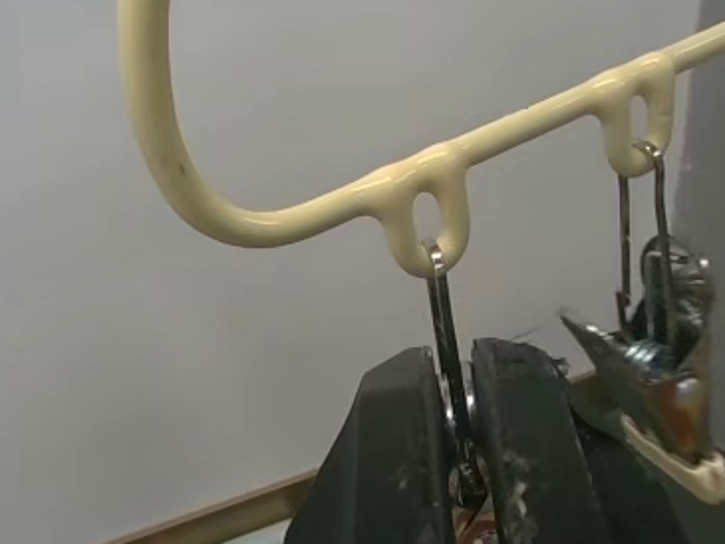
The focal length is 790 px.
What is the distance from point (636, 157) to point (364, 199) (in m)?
0.05

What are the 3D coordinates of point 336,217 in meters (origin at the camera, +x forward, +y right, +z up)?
(0.110, -0.003, 0.007)

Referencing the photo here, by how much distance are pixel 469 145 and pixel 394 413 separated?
0.157 ft

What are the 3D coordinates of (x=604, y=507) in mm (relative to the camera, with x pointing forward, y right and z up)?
(67, 21, -21)

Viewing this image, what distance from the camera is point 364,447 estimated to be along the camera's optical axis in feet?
0.26

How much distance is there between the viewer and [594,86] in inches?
4.95

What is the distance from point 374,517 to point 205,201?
50mm

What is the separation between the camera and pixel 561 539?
0.204 feet

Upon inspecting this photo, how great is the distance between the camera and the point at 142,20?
9.2 cm

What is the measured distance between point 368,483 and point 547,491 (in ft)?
0.06

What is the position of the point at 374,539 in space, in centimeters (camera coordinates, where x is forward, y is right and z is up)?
(6.6, 0.1, -2.3)

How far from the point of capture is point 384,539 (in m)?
0.07

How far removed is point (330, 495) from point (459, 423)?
2.5 cm

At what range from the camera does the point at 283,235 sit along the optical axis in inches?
4.34

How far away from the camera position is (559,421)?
0.08m

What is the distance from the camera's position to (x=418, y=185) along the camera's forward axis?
10.9 cm

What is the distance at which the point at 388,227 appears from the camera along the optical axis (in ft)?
0.36
